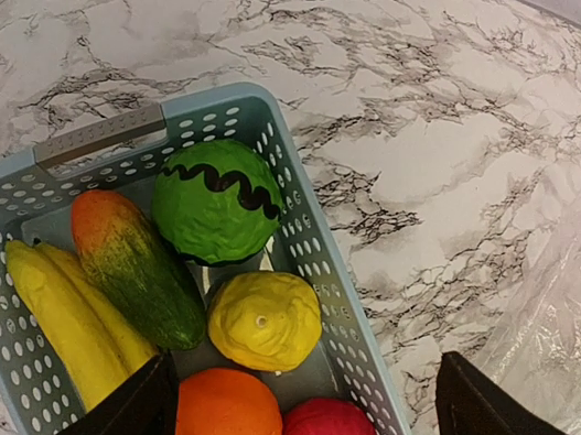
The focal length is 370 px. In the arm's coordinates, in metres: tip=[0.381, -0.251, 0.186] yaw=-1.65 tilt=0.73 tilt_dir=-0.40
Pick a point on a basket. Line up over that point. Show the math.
Basket: pixel (12, 198)
Where the gripper would land: (258, 333)
Gap right in the image: about -0.158 m
Gap up in the image: about 0.069 m
Image right, in the arm's axes = (cos(yaw), sin(yaw)) = (cos(-1.65), sin(-1.65)) = (-0.079, -0.997)
Image up, in the arm's axes = (-sin(yaw), cos(yaw)) = (0.997, -0.079)
Move = gap right * image right + gap up * image up = -0.158 * (-0.079, -0.997) + 0.069 * (0.997, -0.079) = (0.081, 0.152) m
New position = tip + move = (0.381, -0.251) + (0.081, 0.152) = (0.462, -0.099) m
Distance to move = sqrt(0.081^2 + 0.152^2) = 0.172 m
Lined up before the move (within 0.02 m)? 0.172 >= 0.02, so no
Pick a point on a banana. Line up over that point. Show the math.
Banana: pixel (88, 351)
Where the gripper would land: (258, 333)
Gap right in the image: about -0.094 m
Gap up in the image: about -0.017 m
Image right, in the arm's axes = (cos(yaw), sin(yaw)) = (cos(-1.65), sin(-1.65)) = (-0.079, -0.997)
Image up, in the arm's axes = (-sin(yaw), cos(yaw)) = (0.997, -0.079)
Move = gap right * image right + gap up * image up = -0.094 * (-0.079, -0.997) + (-0.017) * (0.997, -0.079) = (-0.010, 0.095) m
New position = tip + move = (0.381, -0.251) + (-0.010, 0.095) = (0.371, -0.156) m
Distance to move = sqrt((-0.010)^2 + 0.095^2) = 0.096 m
Lined up before the move (within 0.02 m)? 0.096 >= 0.02, so no
